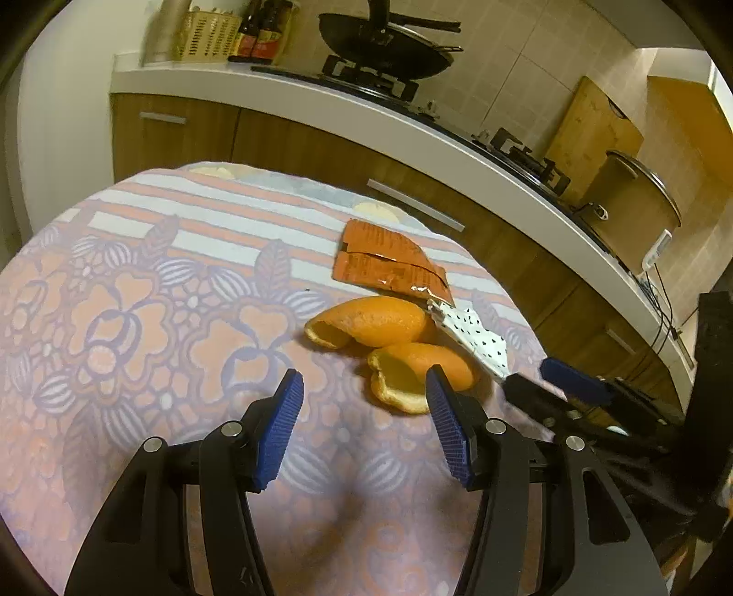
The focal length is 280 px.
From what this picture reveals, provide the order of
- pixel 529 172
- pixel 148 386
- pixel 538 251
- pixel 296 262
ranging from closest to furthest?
pixel 148 386
pixel 296 262
pixel 538 251
pixel 529 172

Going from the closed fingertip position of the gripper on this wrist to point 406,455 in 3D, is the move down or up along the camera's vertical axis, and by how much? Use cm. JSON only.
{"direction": "down", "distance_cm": 5.5}

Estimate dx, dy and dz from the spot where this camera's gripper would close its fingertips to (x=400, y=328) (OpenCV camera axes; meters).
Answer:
(0.021, -0.019, 0.042)

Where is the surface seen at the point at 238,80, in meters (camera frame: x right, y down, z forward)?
(-0.178, -0.310, 0.269)

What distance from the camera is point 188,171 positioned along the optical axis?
232 millimetres

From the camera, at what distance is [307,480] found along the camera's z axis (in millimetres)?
121

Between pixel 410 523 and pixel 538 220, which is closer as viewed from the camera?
pixel 410 523

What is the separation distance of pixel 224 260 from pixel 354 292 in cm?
10.2

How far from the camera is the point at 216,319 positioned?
156 millimetres

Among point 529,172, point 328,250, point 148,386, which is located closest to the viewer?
point 148,386

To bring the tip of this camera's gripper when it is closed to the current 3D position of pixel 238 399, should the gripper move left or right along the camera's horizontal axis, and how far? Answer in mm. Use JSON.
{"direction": "left", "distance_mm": 68}

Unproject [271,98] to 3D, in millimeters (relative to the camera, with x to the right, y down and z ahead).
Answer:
(-126, -273, 285)

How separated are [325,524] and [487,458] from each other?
0.311 feet

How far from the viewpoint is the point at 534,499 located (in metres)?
0.148

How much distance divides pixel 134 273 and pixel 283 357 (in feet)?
0.407

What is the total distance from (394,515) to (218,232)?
0.760 ft

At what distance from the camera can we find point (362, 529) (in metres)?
0.112

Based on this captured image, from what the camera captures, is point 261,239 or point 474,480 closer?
point 474,480

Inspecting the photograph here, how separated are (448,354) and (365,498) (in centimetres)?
9.8

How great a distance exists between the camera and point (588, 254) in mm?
314

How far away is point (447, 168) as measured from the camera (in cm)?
30.7

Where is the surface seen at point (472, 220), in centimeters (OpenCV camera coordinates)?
(14.4, -11.3, 35.3)

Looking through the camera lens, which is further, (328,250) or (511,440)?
(328,250)

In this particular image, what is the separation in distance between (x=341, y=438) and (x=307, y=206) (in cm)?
21.2

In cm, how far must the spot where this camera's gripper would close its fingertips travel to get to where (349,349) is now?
5.3

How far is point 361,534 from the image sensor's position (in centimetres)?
10.9

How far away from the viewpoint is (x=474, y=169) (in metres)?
0.298
